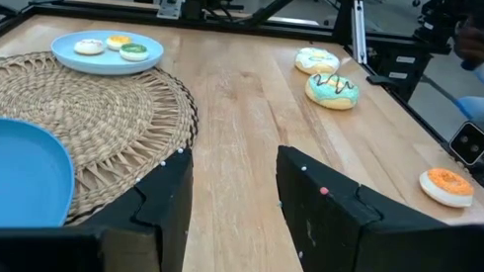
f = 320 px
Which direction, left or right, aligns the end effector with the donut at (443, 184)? Right.
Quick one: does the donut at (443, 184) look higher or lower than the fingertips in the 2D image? Lower.
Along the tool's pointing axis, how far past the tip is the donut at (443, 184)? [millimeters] 194 mm.
